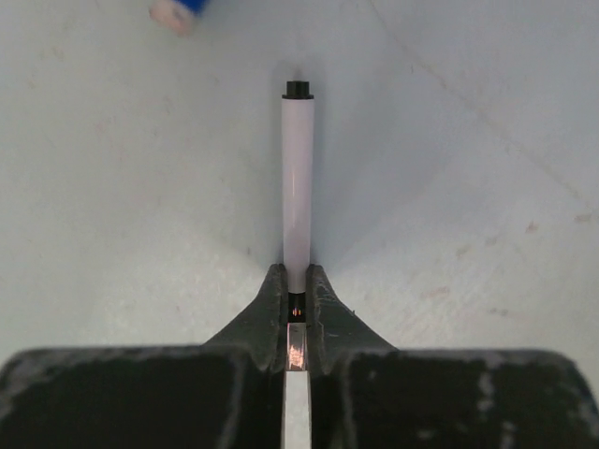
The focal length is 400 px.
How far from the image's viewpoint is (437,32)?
0.120 metres

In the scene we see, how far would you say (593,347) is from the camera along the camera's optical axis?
0.170 metres

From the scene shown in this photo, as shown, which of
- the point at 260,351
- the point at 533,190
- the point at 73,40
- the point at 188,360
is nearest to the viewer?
the point at 188,360

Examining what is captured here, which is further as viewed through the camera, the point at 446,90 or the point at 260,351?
the point at 446,90

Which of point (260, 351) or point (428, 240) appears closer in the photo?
point (260, 351)

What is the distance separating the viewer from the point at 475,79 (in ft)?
0.412

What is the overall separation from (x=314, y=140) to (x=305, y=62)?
0.079ft

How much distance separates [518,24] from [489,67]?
0.046 ft

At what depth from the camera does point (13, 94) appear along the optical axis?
12.3cm

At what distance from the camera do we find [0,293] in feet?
0.494

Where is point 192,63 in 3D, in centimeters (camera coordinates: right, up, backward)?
(-3.2, 4.8, -12.1)

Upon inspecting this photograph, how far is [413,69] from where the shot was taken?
0.406 feet

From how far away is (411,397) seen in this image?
0.031 metres

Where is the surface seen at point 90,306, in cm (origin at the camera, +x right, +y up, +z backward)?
(-8.0, -3.1, -15.4)

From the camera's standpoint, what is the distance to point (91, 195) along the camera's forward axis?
136 millimetres

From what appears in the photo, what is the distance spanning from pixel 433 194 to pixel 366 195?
0.024 metres

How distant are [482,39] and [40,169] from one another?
0.480ft

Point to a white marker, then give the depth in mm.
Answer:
(298, 178), 126 mm
